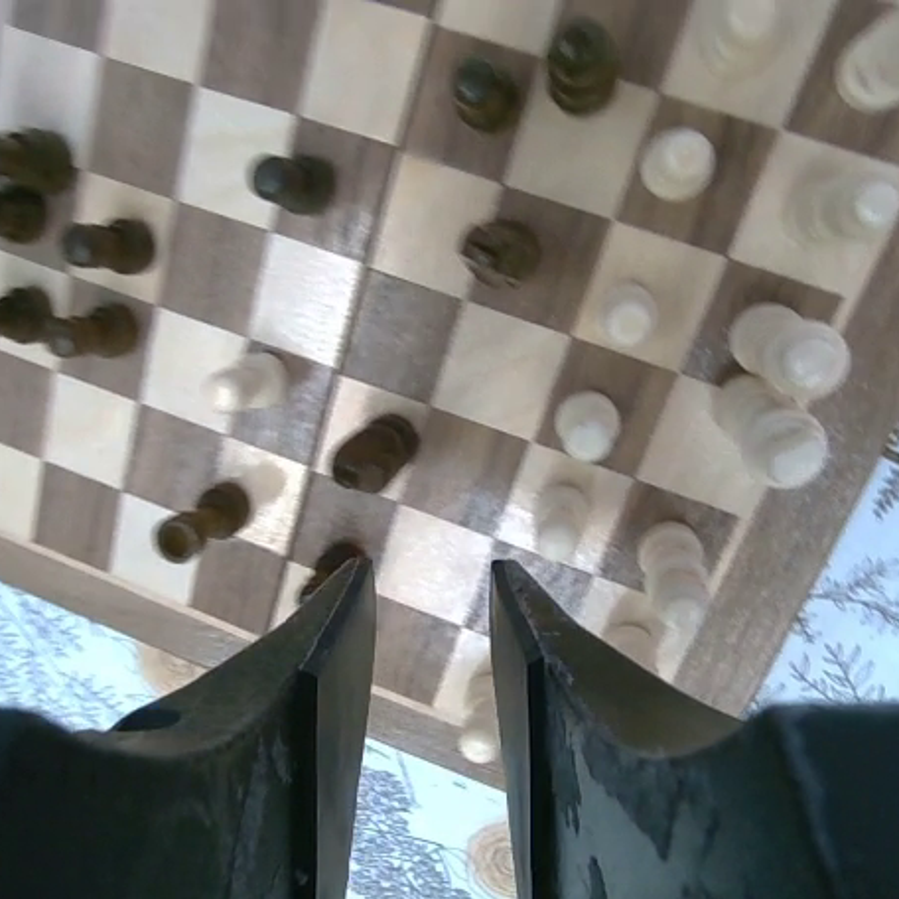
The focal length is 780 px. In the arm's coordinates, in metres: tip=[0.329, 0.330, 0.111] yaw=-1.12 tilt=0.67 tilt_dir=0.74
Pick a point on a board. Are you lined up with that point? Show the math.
Board: pixel (69, 454)
Going straight down, the gripper lands at: (490, 490)
Offset right in the picture ~ -0.136 m
Offset up in the picture ~ 0.006 m
Picture right, in the arm's axes = (cos(yaw), sin(yaw)) = (cos(-1.12), sin(-1.12)) = (0.436, -0.900)
Picture up, in the arm's axes = (-sin(yaw), cos(yaw)) = (0.900, 0.436)
Move = offset right * picture right + offset up * picture up = -0.136 * (0.436, -0.900) + 0.006 * (0.900, 0.436) = (-0.054, 0.125) m
New position = tip + move = (0.329, 0.330) + (-0.054, 0.125) = (0.275, 0.455) m
Length of the move = sqrt((-0.054)**2 + 0.125**2) = 0.136 m
Lined up (within 0.02 m)? 0.136 >= 0.02, so no
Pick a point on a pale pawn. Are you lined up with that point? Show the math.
Pale pawn: pixel (793, 353)
Going straight down, the gripper lands at: (490, 490)
Offset right in the picture ~ 0.068 m
Offset up in the picture ~ 0.042 m
Picture right, in the arm's axes = (cos(yaw), sin(yaw)) = (cos(-1.12), sin(-1.12)) = (0.436, -0.900)
Picture up, in the arm's axes = (-sin(yaw), cos(yaw)) = (0.900, 0.436)
Move = offset right * picture right + offset up * picture up = 0.068 * (0.436, -0.900) + 0.042 * (0.900, 0.436) = (0.067, -0.043) m
New position = tip + move = (0.329, 0.330) + (0.067, -0.043) = (0.396, 0.287) m
Length of the move = sqrt(0.067**2 + (-0.043)**2) = 0.080 m
Lined up (within 0.02 m)? 0.080 >= 0.02, so no
